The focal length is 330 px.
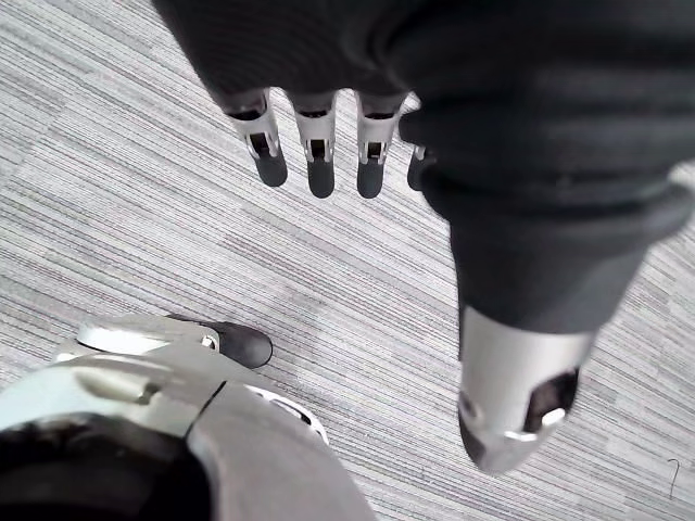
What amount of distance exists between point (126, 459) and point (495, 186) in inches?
4.59

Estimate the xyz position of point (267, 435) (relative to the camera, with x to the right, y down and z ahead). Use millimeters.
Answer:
(-30, 55, 109)

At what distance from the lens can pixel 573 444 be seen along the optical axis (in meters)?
0.709

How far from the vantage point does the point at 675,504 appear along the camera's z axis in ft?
2.495

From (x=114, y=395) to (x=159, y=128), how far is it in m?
0.566

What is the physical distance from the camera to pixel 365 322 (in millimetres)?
611

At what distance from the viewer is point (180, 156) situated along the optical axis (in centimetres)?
54.4

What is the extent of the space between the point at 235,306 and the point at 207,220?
149 mm

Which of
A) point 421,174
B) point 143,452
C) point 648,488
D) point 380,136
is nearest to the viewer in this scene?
point 421,174

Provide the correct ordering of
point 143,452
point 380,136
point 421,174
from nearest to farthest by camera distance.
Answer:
point 421,174 → point 143,452 → point 380,136

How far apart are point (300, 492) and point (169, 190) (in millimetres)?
561

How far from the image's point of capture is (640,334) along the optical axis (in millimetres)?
802

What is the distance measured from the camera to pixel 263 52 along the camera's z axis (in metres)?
0.077

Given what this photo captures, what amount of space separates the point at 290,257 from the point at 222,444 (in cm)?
49.6

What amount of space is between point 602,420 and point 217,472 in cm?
91.8

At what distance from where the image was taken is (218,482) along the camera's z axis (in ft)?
0.287

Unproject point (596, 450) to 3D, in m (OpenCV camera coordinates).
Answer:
(0.526, 0.396, 0.722)

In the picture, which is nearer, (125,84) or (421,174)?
(421,174)

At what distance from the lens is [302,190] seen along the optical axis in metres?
0.602

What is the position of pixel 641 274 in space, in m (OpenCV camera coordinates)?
(0.717, 0.009, 0.831)

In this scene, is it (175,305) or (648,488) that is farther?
(648,488)

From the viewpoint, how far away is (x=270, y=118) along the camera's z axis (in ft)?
0.455
